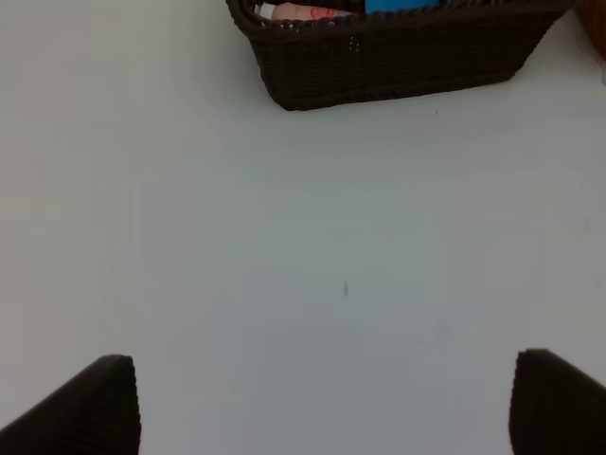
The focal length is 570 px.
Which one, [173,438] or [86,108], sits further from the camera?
[86,108]

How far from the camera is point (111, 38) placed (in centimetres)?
46.1

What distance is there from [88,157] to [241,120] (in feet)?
0.35

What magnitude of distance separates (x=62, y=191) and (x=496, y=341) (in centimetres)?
28.6

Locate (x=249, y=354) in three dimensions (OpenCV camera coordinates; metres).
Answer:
(-0.033, 0.069, 0.321)

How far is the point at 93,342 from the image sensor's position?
1.063ft

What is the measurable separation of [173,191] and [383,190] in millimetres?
139

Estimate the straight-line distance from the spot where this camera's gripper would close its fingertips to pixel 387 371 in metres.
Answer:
0.20

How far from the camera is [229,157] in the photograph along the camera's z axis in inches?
15.59

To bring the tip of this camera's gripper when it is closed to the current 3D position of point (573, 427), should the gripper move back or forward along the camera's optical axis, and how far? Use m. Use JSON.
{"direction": "back", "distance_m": 0.028}

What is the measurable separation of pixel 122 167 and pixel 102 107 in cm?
6.0

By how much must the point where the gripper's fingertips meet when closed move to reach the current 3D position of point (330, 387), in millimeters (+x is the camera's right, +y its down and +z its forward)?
(9, 54, 187)

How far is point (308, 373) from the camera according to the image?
315mm

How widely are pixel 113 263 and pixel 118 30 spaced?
217 mm

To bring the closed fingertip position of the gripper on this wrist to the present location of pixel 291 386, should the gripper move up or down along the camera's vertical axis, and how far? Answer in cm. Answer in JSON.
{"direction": "down", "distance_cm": 5.4}

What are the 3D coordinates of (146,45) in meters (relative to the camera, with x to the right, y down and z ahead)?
(-0.128, -0.147, 0.457)

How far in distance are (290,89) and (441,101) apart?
11.7 cm

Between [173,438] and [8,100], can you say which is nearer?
[173,438]

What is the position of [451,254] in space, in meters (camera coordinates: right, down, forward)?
(0.088, 0.014, 0.355)

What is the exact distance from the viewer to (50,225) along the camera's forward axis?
1.201 ft

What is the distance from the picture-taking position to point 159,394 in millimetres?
307

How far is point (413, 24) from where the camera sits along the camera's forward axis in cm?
33.0

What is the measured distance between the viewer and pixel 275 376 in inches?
12.36

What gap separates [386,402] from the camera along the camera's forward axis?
0.30m
